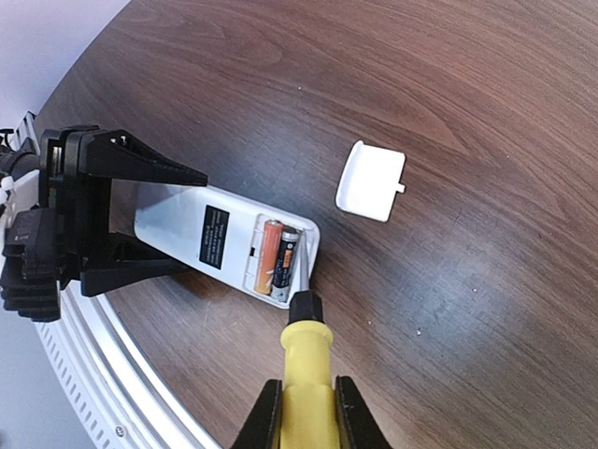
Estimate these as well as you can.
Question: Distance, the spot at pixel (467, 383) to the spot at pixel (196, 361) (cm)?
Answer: 18.3 cm

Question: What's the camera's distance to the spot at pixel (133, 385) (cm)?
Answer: 21.5 cm

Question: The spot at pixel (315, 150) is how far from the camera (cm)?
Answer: 22.4 cm

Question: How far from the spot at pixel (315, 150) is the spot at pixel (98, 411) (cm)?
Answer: 30.3 cm

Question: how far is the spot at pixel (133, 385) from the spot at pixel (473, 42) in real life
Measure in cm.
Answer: 40.8 cm

